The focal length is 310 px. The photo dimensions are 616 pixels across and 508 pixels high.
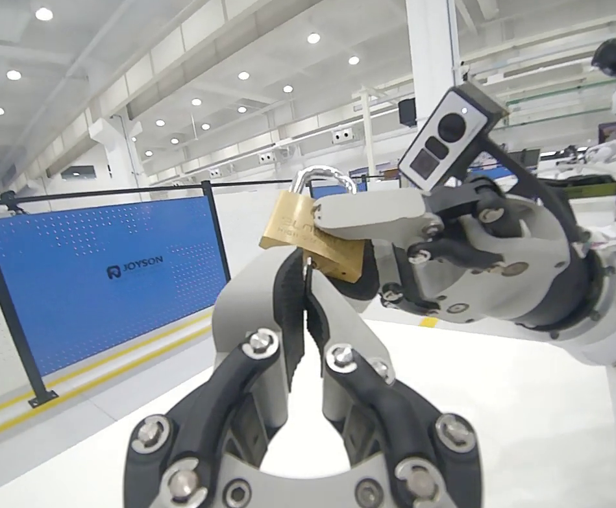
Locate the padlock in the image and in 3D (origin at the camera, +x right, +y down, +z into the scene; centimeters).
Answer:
[286,226], at (-0.9, -1.1, 13.2)

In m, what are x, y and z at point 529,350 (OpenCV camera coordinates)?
(0.373, 0.160, 0.492)

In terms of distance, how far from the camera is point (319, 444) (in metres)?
0.363

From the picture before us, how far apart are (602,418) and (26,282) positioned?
2317 millimetres

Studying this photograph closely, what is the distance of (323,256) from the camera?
0.131 meters

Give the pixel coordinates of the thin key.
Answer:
[307, 264]

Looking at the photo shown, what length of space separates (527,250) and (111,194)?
2.426 metres

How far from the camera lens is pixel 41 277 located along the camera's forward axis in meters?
1.710

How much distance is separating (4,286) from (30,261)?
0.181 meters

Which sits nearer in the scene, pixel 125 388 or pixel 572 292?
pixel 572 292

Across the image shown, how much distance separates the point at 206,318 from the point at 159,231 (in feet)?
2.616

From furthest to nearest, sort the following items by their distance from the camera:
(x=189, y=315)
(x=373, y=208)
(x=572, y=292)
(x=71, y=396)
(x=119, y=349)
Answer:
1. (x=189, y=315)
2. (x=119, y=349)
3. (x=71, y=396)
4. (x=572, y=292)
5. (x=373, y=208)

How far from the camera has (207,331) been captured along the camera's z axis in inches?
92.01

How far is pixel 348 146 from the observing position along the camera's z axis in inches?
246.80

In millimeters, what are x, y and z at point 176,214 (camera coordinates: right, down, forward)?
(-998, -300, 2394)

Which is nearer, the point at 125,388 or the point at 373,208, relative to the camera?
the point at 373,208

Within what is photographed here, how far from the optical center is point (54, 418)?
144.7cm

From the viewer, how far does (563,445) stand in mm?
297

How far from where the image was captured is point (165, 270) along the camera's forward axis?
230.7cm
